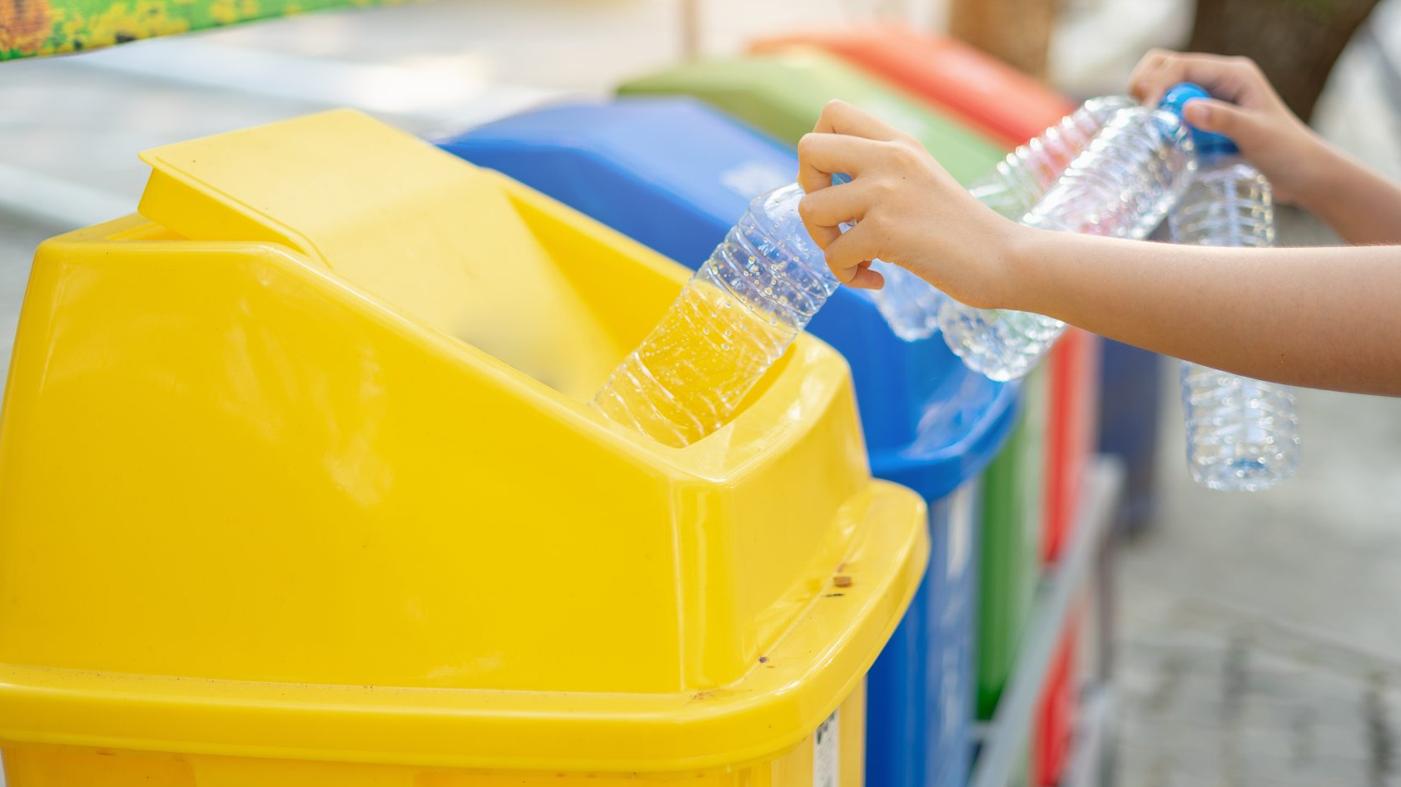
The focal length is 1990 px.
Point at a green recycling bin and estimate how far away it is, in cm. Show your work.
Position in the image: (969, 159)
Opposite edges: (787, 49), (1007, 676)
Size in pixels = √((1007 - 787)² + (676 - 49)²) = 664 px
Real size ≈ 47.3 cm
Depth = focal length · real size / size in pixels = 1990 · 47.3 / 664 = 141.8 cm
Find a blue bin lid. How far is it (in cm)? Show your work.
Position in the image: (698, 207)
Opposite edges: (553, 106), (995, 452)
Size in pixels = √((995 - 553)² + (452 - 106)²) = 561 px
Real size ≈ 32.1 cm
Depth = focal length · real size / size in pixels = 1990 · 32.1 / 561 = 113.9 cm
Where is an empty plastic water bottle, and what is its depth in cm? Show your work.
Position in the image: (1212, 396)
Opposite edges: (1199, 89), (1244, 492)
Size in pixels = √((1244 - 1199)² + (492 - 89)²) = 406 px
Real size ≈ 23.1 cm
Depth = focal length · real size / size in pixels = 1990 · 23.1 / 406 = 113.2 cm
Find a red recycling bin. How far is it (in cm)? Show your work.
Position in the image: (1071, 356)
Opposite edges: (937, 37), (1059, 777)
Size in pixels = √((1059 - 937)² + (777 - 37)²) = 750 px
Real size ≈ 64.7 cm
Depth = focal length · real size / size in pixels = 1990 · 64.7 / 750 = 171.7 cm
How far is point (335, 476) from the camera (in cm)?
87.6
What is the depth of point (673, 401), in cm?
99.4
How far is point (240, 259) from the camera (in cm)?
87.7
